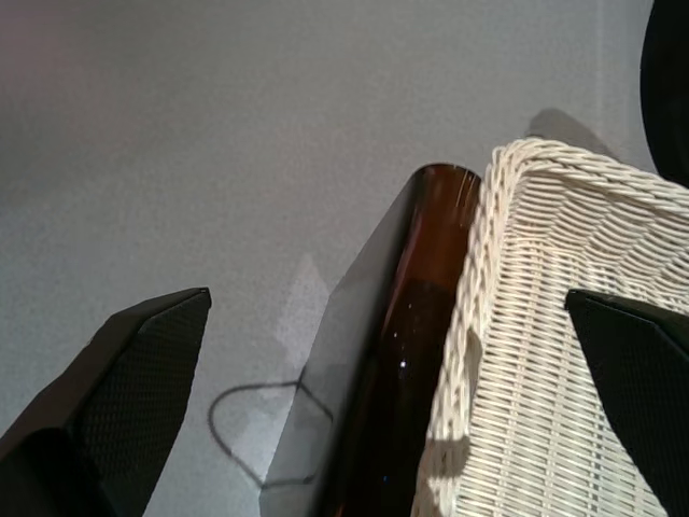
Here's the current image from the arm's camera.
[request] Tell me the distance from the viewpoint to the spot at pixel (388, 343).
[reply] About 22.6 centimeters.
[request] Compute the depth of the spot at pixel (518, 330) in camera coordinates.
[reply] About 24.3 centimeters.
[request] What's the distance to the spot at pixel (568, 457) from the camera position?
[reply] About 22.4 centimeters.
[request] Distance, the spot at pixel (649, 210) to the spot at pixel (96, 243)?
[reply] About 68.7 centimeters.
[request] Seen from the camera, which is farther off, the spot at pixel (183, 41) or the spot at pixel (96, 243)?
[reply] The spot at pixel (183, 41).
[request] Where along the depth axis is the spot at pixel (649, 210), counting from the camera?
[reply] About 23.1 centimeters.
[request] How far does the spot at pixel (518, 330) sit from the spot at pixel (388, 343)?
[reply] About 8.0 centimeters.
